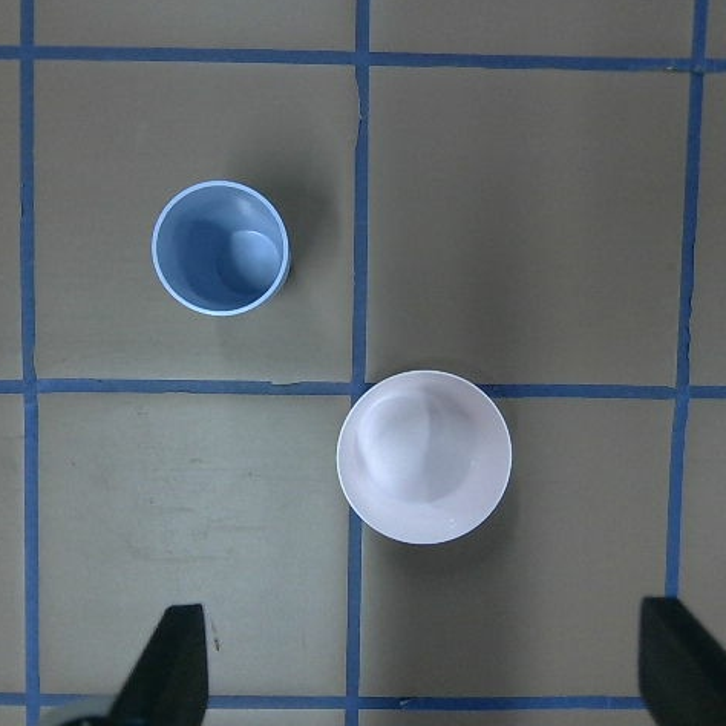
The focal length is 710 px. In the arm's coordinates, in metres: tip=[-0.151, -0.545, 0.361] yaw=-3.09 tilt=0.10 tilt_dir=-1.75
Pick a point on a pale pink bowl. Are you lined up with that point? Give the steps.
Pale pink bowl: at (423, 458)
Going straight down, the gripper lands at: (372, 433)
Error right in the image ≈ 0.037 m
Error up in the image ≈ -0.020 m
Image right, in the arm's axes = (cos(yaw), sin(yaw)) = (cos(-3.09), sin(-3.09)) = (-0.999, -0.052)
Image up, in the arm's axes = (-sin(yaw), cos(yaw)) = (0.052, -0.999)
Move = error right * image right + error up * image up = 0.037 * (-0.999, -0.052) + (-0.020) * (0.052, -0.999) = (-0.038, 0.018) m
Goal = tip + move = (-0.151, -0.545) + (-0.038, 0.018) = (-0.189, -0.527) m
Distance to move = sqrt((-0.038)^2 + 0.018^2) = 0.042 m
Lined up (within 0.02 m)? 0.042 >= 0.02, so no
